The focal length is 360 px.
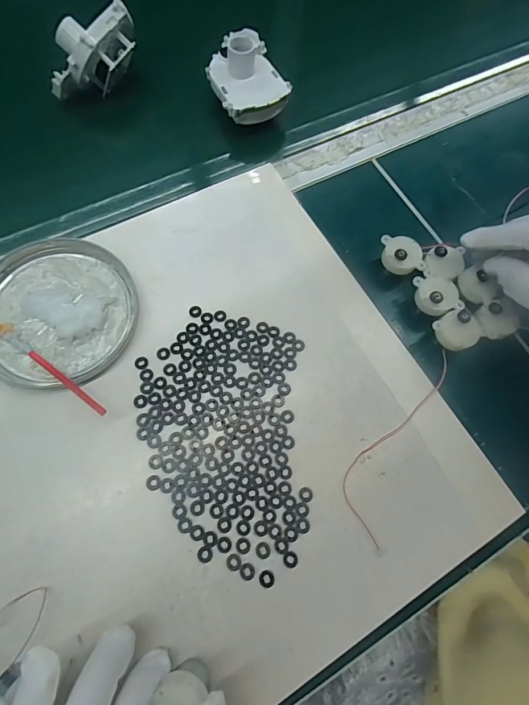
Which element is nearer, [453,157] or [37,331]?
[37,331]

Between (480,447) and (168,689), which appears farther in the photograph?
(480,447)

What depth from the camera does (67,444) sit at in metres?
0.279

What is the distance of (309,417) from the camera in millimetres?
292

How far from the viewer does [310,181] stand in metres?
0.369

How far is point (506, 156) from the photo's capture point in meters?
0.394

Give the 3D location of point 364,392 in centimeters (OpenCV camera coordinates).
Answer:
(8.3, 3.3, 30.0)

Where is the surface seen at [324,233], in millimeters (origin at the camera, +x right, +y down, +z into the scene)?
(58, -114, 349)

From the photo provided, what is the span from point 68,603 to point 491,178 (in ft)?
1.721

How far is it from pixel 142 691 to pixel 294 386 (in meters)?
0.209

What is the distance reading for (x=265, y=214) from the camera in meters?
0.353

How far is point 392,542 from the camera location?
26.1 centimetres

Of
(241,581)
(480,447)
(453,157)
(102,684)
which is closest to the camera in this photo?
(102,684)

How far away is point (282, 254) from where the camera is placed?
0.341 metres

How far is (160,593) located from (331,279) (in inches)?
10.98

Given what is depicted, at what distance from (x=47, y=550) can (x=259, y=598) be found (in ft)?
0.492

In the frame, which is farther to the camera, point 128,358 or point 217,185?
point 217,185

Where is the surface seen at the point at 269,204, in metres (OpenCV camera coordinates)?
(0.005, -0.144, 0.356)

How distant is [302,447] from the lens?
283 mm

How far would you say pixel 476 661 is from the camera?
22.3 cm

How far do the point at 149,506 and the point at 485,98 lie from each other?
547mm

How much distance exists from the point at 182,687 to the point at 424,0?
2.445m

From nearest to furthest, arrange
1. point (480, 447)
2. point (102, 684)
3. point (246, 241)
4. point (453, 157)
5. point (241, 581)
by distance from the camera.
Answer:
1. point (102, 684)
2. point (241, 581)
3. point (480, 447)
4. point (246, 241)
5. point (453, 157)
